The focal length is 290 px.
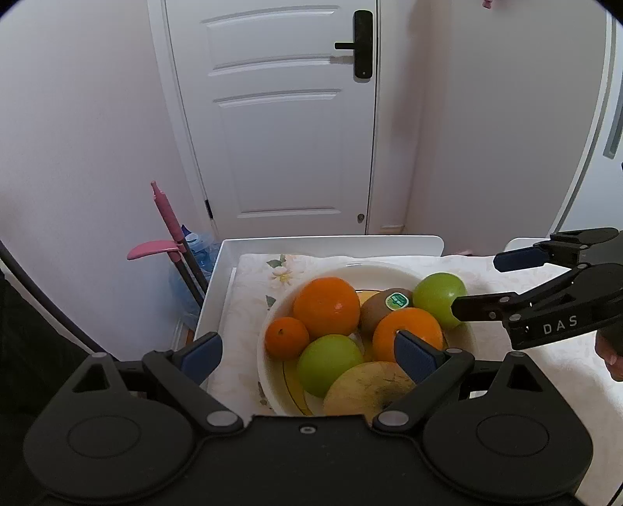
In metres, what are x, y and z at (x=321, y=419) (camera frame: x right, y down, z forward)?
(0.003, 0.035, 0.062)

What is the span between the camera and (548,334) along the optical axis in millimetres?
108

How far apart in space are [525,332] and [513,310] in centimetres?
2.2

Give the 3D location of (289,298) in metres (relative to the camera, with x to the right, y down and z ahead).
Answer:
(-0.018, 0.028, 0.280)

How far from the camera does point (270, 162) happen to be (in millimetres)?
1160

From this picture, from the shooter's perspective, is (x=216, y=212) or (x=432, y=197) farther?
(x=216, y=212)

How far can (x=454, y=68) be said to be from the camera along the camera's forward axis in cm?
63.4

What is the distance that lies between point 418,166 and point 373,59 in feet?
1.603

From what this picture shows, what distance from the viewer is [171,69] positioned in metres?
0.816

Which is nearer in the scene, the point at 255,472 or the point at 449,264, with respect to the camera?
the point at 255,472

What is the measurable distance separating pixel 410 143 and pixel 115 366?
4.080ft

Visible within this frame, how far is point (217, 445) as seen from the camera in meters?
0.051

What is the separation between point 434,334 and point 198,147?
1185 millimetres

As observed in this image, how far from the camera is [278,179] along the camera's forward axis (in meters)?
1.220

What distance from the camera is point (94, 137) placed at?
56.5 centimetres

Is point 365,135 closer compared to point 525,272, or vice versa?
point 525,272

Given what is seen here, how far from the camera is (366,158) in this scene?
3.744 feet

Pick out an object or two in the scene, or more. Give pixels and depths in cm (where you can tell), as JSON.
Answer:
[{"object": "pink-handled mop", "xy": [168, 217], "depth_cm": 41.7}, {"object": "white door", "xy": [280, 116], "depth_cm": 100.8}, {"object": "floral cloth", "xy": [249, 311], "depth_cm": 29.7}, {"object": "water jug", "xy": [198, 253]}, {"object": "white table", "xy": [331, 241], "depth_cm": 33.9}]
